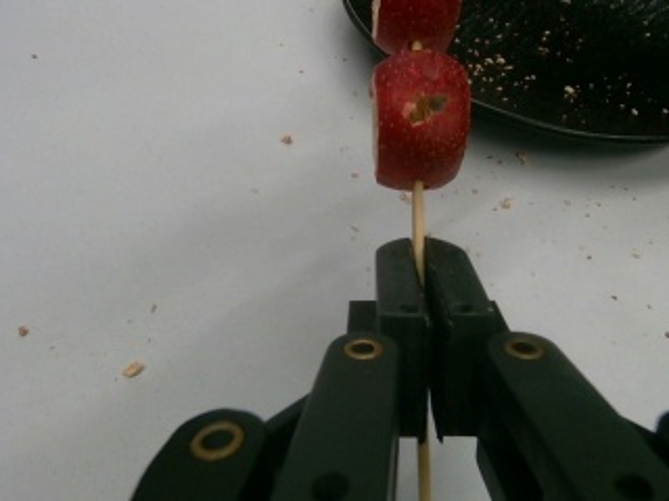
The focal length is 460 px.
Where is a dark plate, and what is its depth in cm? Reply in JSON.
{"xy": [598, 69], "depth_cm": 22.1}
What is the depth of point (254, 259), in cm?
14.9
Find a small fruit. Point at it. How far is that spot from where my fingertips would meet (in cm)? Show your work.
Where the fingertips would meet: at (409, 280), depth ≈ 11.4 cm
Small fruit: at (421, 92), depth ≈ 8.9 cm
Ahead = object depth − fingertip depth = 8.9 − 11.4 = -2.5 cm
Right of the fingertips ≈ 0.0 cm
Down from the fingertips ≈ -3.8 cm
Distance = √(ahead² + right² + down²) = √((-2.5)² + 0.0² + (-3.8)²) = 4.5 cm
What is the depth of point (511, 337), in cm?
7.2
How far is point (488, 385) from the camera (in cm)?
7.0
